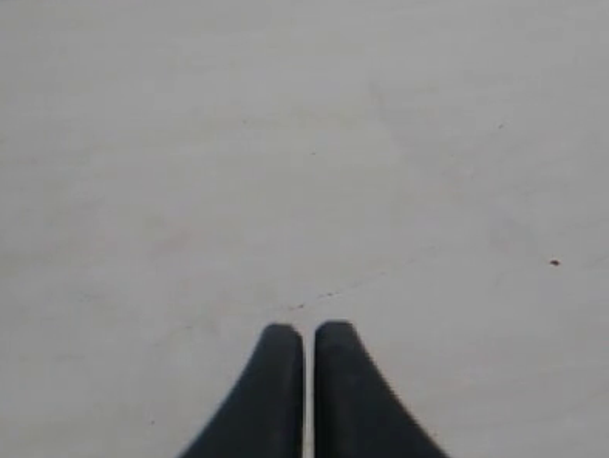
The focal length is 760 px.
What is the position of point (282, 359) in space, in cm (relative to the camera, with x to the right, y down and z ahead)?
(-0.3, 1.7, 10.4)

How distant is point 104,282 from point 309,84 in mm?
207

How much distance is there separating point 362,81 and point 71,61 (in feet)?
0.718

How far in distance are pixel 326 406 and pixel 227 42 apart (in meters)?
0.504

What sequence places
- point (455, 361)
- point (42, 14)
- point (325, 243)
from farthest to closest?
point (42, 14) → point (325, 243) → point (455, 361)

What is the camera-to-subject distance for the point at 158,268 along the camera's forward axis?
39.0 centimetres

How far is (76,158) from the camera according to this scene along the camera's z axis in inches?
18.42

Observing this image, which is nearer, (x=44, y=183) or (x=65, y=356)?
(x=65, y=356)

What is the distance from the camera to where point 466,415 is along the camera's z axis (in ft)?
1.026

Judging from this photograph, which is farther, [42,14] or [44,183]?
[42,14]

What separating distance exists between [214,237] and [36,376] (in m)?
0.110

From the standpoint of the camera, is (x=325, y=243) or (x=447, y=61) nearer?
(x=325, y=243)

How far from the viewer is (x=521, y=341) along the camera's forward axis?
13.33 inches

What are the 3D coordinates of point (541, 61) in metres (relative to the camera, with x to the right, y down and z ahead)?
(0.163, -0.115, 0.516)

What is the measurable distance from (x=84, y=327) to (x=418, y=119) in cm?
23.5

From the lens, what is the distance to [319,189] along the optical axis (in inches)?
16.86

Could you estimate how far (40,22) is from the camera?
0.615 m

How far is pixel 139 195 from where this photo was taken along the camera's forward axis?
437mm

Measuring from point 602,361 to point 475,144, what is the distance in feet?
0.536

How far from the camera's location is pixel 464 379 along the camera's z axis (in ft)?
1.068

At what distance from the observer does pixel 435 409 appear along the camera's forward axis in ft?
1.036

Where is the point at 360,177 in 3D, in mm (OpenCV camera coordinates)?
(32, -30, 434)

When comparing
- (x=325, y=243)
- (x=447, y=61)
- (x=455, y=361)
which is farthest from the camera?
(x=447, y=61)
